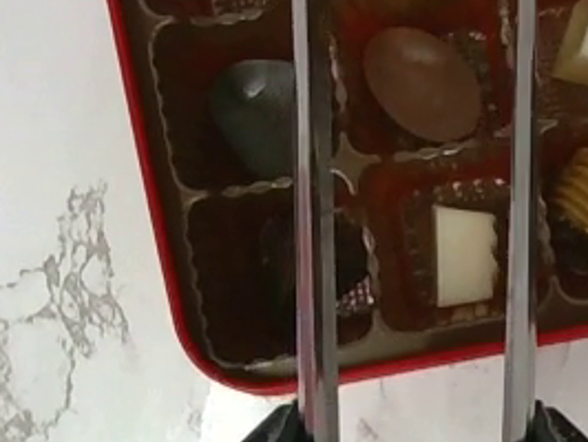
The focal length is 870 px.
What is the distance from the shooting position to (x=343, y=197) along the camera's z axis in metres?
0.212

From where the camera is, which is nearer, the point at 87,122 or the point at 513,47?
the point at 513,47

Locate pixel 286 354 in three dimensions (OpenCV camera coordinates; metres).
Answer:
(-0.002, 0.033, 0.213)

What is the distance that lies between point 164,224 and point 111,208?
68 millimetres

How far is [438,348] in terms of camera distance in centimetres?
19.6

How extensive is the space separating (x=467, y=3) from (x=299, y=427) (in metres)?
0.131

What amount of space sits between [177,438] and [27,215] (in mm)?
83

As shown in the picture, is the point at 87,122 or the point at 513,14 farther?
the point at 87,122

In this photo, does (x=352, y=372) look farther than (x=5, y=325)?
No

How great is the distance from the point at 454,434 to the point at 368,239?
7.3cm

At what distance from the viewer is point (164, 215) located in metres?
0.214

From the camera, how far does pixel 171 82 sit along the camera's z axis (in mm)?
223

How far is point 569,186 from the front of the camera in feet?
0.713

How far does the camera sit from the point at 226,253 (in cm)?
22.2

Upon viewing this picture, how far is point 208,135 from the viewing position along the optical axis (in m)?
0.229

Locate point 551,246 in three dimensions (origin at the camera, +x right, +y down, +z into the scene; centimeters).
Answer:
(6.9, 0.7, 22.5)

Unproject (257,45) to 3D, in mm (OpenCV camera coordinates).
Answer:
(-8, -45, 231)

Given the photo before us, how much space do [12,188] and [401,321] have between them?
13.9 centimetres

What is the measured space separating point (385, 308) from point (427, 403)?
5.5 centimetres

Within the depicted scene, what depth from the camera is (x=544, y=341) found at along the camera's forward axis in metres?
0.191

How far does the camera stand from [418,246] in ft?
0.735
